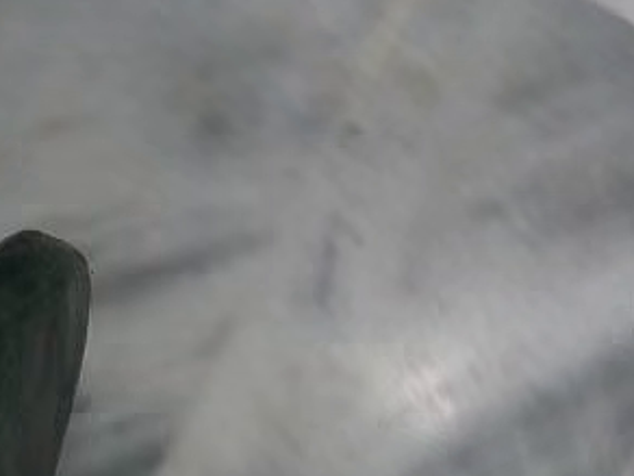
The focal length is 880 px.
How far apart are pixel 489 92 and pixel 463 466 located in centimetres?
28.9

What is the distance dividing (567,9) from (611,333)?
0.265 m

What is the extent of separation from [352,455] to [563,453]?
0.155 meters

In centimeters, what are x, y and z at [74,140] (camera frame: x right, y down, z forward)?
(-18.5, -7.4, 66.6)

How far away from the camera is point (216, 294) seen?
0.652 m

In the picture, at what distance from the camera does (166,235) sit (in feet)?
2.156

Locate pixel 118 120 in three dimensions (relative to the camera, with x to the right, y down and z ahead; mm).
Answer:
(-153, -90, 672)

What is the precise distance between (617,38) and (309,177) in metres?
0.280

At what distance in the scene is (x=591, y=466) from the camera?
0.646 metres

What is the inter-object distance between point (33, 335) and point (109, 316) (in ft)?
1.894

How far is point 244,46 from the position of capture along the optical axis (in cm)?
69.2

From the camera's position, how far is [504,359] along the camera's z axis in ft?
2.158

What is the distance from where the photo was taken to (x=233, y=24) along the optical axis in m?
0.695

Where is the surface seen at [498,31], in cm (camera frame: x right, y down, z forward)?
(14.6, -16.7, 71.0)

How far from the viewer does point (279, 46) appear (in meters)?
0.694

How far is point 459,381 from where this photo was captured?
0.652m

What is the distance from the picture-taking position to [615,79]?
2.327 ft

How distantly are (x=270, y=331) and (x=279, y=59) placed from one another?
0.214m
